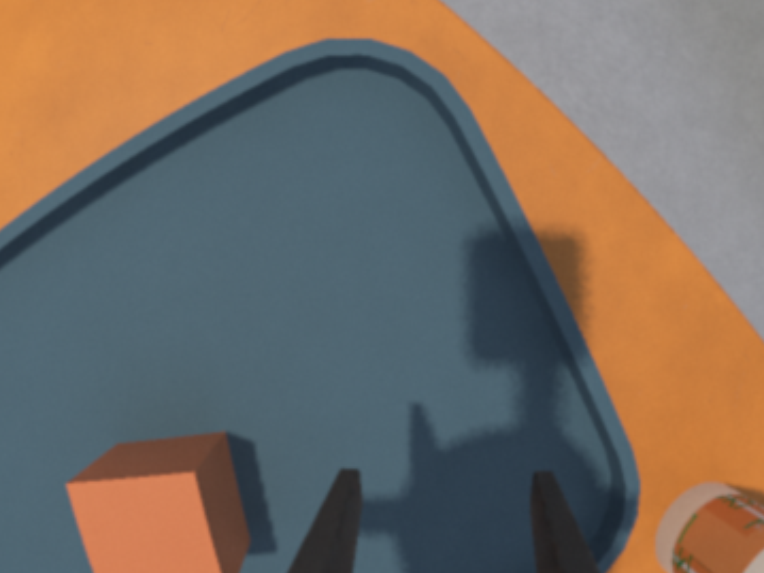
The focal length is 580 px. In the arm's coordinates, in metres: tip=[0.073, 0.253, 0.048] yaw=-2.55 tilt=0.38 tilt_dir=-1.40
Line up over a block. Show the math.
Block: at (162, 520)
Going straight down, the gripper lands at: (408, 399)
Offset right in the image ≈ -0.076 m
Offset up in the image ≈ -0.026 m
Image right, in the arm's axes = (cos(yaw), sin(yaw)) = (cos(-2.55), sin(-2.55)) = (-0.830, -0.558)
Image up, in the arm's axes = (-sin(yaw), cos(yaw)) = (0.558, -0.830)
Move = offset right × image right + offset up × image up = -0.076 × (-0.830, -0.558) + (-0.026) × (0.558, -0.830) = (0.049, 0.064) m
Target = tip + move = (0.073, 0.253) + (0.049, 0.064) = (0.122, 0.317) m
Length of the move = √(0.049² + 0.064²) = 0.081 m
Lined up before the move (within 0.02 m)? 0.081 ≥ 0.02, so no
